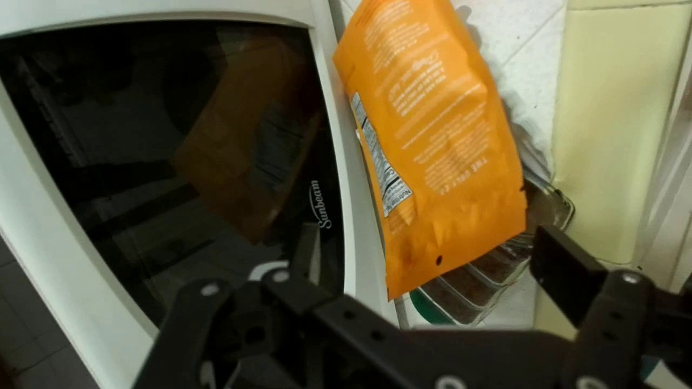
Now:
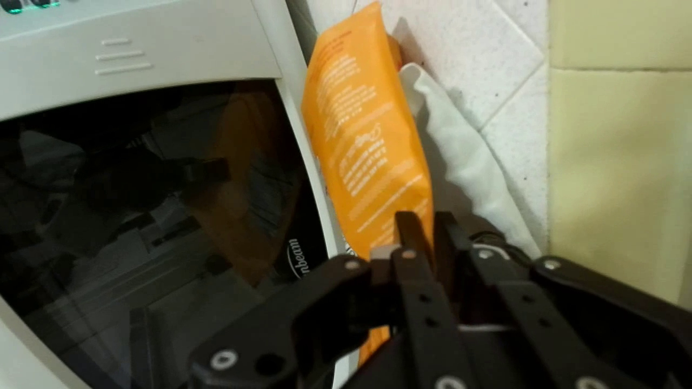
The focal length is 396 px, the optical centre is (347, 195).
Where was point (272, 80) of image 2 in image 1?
[306, 29]
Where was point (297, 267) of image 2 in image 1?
[316, 207]
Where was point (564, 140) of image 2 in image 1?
[573, 69]
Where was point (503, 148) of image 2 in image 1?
[518, 83]
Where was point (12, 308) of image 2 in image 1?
[74, 217]
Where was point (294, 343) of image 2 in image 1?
on the gripper
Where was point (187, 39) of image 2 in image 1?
out of view
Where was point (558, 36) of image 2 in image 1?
out of view
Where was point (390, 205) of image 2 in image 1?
[444, 115]
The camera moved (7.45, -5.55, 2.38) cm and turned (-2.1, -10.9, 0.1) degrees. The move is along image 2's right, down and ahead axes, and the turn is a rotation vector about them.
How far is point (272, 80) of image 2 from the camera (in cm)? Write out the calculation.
Same point in image 1: (306, 29)
Lens distortion: small
Corrected for the turn = (306, 29) rotated by (2.1, 10.9, -0.1) degrees = (381, 12)
Parallax in x = 381 - 272 = 109 px
Pixels from centre = 381 - 347 = 34 px
Depth = (focal length * move right - pixels from centre * move ahead) / parallax = (396 * 7.45 - 34 * 2.38) / 109 = (2950.2 - 80.92) / 109 = 2869.28 / 109 = 26.3 cm
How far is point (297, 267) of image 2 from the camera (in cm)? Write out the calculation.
Same point in image 1: (316, 207)
Lens distortion: small
Corrected for the turn = (316, 207) rotated by (2.1, 10.9, -0.1) degrees = (392, 192)
Parallax in x = 392 - 297 = 95 px
Pixels from centre = 392 - 347 = 45 px
Depth = (focal length * move right - pixels from centre * move ahead) / parallax = (396 * 7.45 - 45 * 2.38) / 95 = (2950.2 - 107.1) / 95 = 2843.1 / 95 = 29.9 cm
